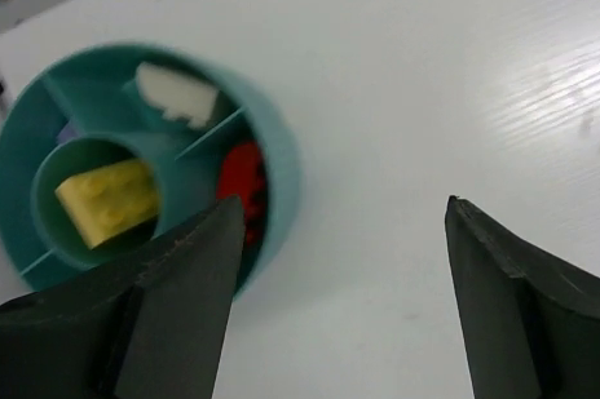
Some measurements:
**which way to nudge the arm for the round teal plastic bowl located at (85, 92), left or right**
left

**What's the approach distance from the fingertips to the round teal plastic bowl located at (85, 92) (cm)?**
12.0 cm

